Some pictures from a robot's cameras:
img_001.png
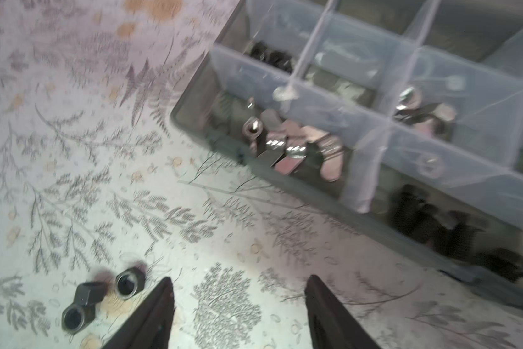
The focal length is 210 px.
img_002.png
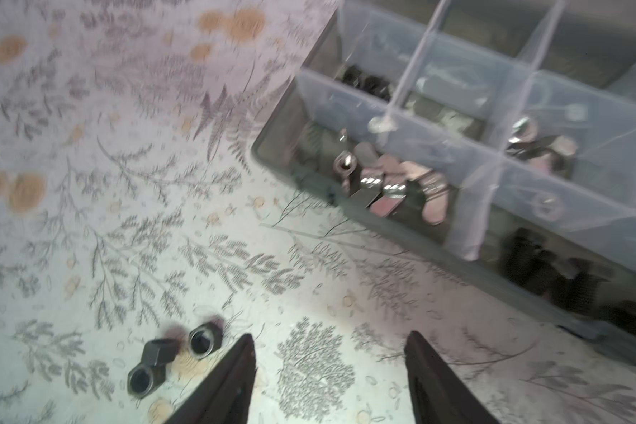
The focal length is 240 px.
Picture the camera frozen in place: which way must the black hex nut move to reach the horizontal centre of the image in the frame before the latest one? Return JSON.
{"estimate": "right"}

